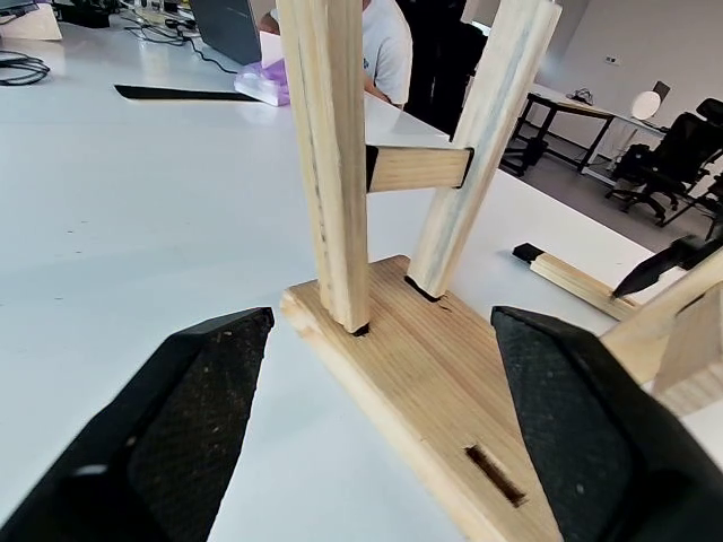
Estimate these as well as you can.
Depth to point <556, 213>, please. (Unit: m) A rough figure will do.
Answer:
0.62
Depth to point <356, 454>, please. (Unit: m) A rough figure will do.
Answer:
0.20
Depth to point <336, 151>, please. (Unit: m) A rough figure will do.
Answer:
0.16
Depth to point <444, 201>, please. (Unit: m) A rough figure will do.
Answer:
0.26
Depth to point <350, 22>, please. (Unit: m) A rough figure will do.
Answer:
0.13
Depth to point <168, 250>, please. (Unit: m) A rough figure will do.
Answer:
0.29
